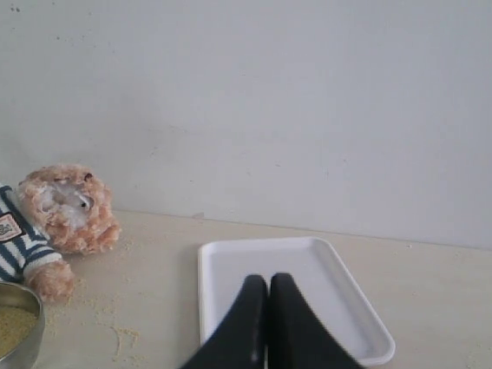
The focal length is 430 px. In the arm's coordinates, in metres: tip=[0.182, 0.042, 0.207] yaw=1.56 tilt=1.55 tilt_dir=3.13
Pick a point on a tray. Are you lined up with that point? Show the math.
Tray: pixel (322, 290)
Where the gripper would land if lowered vertically: below the picture
Offset right in the picture ≈ 0.075 m
Offset up in the picture ≈ 0.359 m
Picture right, in the arm's axes = (cos(yaw), sin(yaw)) = (cos(1.56), sin(1.56)) = (0.011, 1.000)
Picture up, in the arm's axes = (-sin(yaw), cos(yaw)) = (-1.000, 0.011)
Move = offset right × picture right + offset up × picture up = 0.075 × (0.011, 1.000) + 0.359 × (-1.000, 0.011) = (-0.358, 0.079) m
Goal = tip + move = (0.182, 0.042) + (-0.358, 0.079) = (-0.176, 0.121) m
Distance to move = √((-0.358)² + 0.079²) = 0.367 m
Lined up (within 0.02 m)? 0.367 ≥ 0.02, so no
